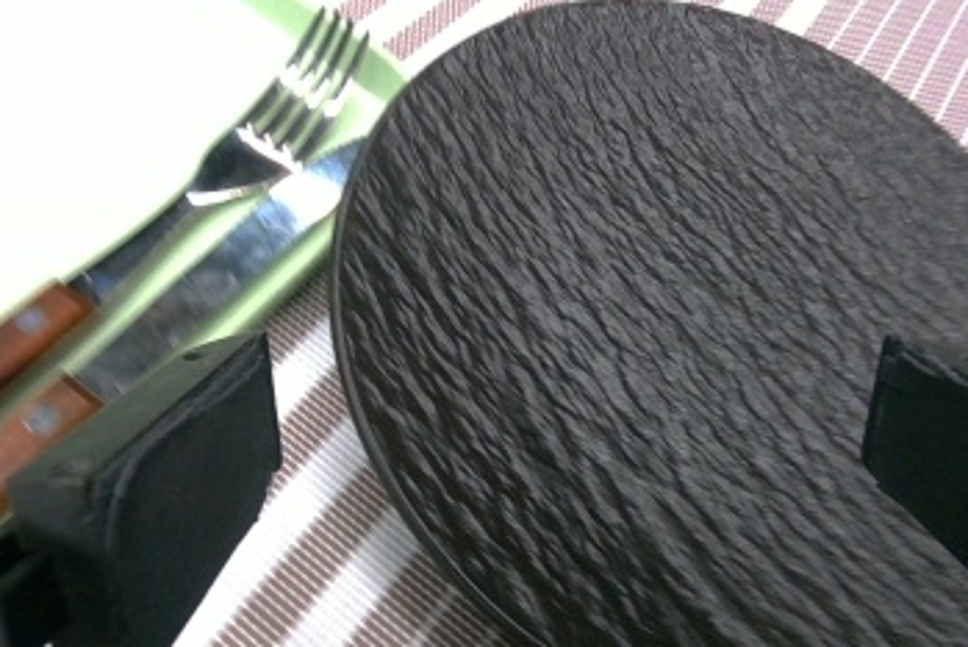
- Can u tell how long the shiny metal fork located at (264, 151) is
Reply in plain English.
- Judging from the image, the shiny metal fork located at (264, 151) is about 6.6cm long.
